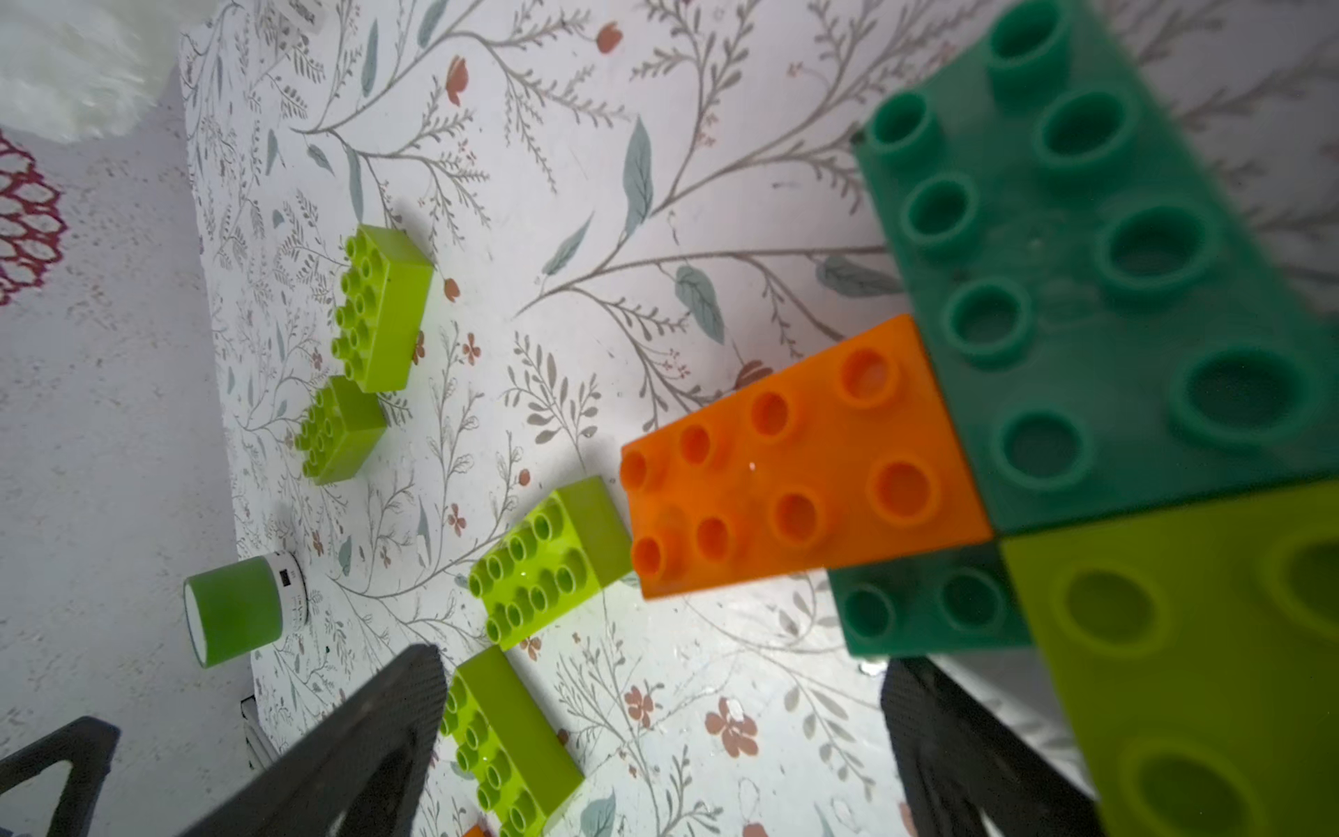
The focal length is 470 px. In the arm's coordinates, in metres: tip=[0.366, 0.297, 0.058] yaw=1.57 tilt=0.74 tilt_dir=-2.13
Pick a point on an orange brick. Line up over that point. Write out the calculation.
Orange brick: at (816, 472)
Where the gripper would land: (759, 597)
Offset right in the image ≈ 0.028 m
Offset up in the image ≈ 0.043 m
Image right, in the arm's axes = (cos(yaw), sin(yaw)) = (cos(1.57), sin(1.57)) = (0.001, 1.000)
Image up, in the arm's axes = (-sin(yaw), cos(yaw)) = (-1.000, 0.001)
Move = offset right × image right + offset up × image up = 0.028 × (0.001, 1.000) + 0.043 × (-1.000, 0.001) = (-0.043, 0.028) m
New position = tip + move = (0.366, 0.297) + (-0.043, 0.028) = (0.323, 0.325) m
Length of the move = √((-0.043)² + 0.028²) = 0.051 m
Lined up before the move (within 0.02 m)? 0.051 ≥ 0.02, so no
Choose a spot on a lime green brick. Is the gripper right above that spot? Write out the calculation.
Lime green brick: at (1178, 605)
Where the gripper would land: (759, 597)
Offset right in the image ≈ 0.067 m
Offset up in the image ≈ 0.038 m
Image right, in the arm's axes = (cos(yaw), sin(yaw)) = (cos(1.57), sin(1.57)) = (0.001, 1.000)
Image up, in the arm's axes = (-sin(yaw), cos(yaw)) = (-1.000, 0.001)
Move = offset right × image right + offset up × image up = 0.067 × (0.001, 1.000) + 0.038 × (-1.000, 0.001) = (-0.038, 0.067) m
New position = tip + move = (0.366, 0.297) + (-0.038, 0.067) = (0.328, 0.364) m
Length of the move = √((-0.038)² + 0.067²) = 0.077 m
Lined up (within 0.02 m)? 0.077 ≥ 0.02, so no
